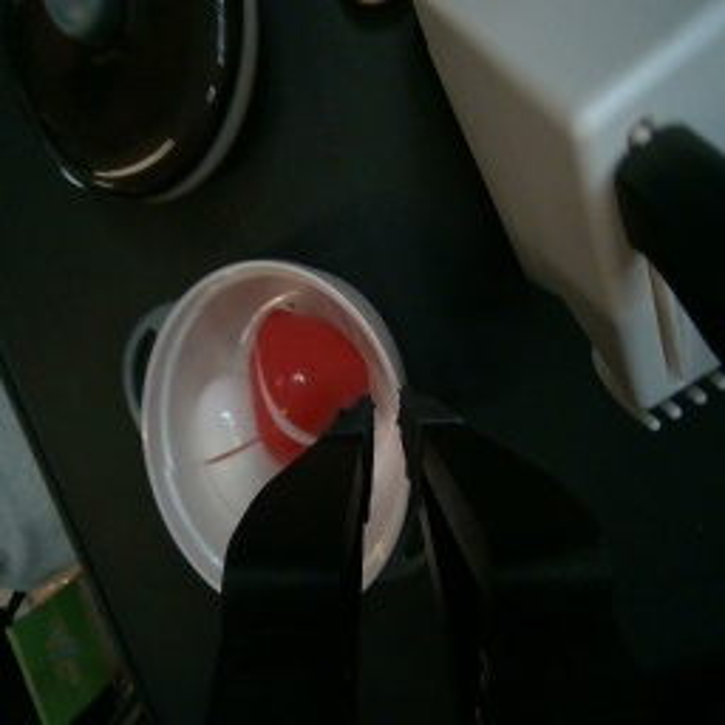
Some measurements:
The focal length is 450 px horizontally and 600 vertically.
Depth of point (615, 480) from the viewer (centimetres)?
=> 18.5cm
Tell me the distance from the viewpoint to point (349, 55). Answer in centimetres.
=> 18.4cm
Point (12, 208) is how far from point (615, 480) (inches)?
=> 12.1in
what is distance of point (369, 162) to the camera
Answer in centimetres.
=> 18.9cm
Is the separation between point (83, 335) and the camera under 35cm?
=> yes
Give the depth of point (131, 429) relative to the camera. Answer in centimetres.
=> 23.2cm
